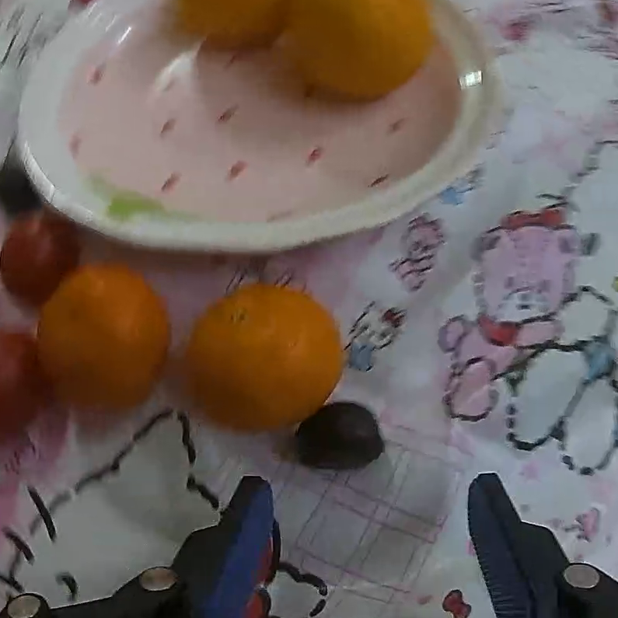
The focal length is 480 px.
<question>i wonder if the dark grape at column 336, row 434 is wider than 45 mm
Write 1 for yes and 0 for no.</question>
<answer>0</answer>
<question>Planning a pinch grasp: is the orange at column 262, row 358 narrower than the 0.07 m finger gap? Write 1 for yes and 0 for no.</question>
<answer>1</answer>
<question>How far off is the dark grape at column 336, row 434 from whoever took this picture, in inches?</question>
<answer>5.1 in</answer>
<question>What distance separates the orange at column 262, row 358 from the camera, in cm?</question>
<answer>12.0 cm</answer>
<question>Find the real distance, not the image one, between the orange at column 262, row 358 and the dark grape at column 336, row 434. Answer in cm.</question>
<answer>2.9 cm</answer>
